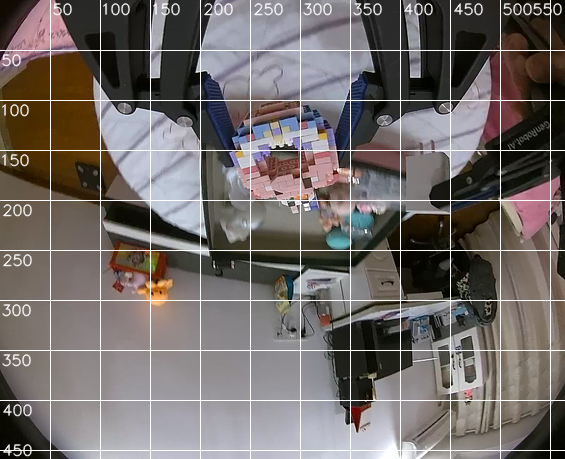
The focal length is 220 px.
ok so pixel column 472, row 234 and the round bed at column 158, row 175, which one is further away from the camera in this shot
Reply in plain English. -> Pixel column 472, row 234 is more distant.
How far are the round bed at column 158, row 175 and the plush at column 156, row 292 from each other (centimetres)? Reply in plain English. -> Around 96.0 cm, point to point.
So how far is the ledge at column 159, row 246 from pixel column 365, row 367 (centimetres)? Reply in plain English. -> roughly 133.2 cm
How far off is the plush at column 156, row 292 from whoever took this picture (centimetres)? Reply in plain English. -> It's about 94.5 cm away.
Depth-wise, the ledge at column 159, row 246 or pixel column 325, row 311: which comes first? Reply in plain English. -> Closer: the ledge at column 159, row 246
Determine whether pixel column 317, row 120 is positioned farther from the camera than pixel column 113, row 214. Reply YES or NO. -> NO
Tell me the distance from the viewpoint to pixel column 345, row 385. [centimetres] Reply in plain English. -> Its depth is about 103.6 cm.
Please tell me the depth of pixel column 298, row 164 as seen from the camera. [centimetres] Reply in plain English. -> The camera is 10.3 cm from pixel column 298, row 164.
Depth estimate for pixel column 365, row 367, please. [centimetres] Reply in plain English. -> Roughly 98.1 cm.
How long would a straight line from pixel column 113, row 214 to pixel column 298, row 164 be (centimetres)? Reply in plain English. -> That's roughly 122.0 cm.
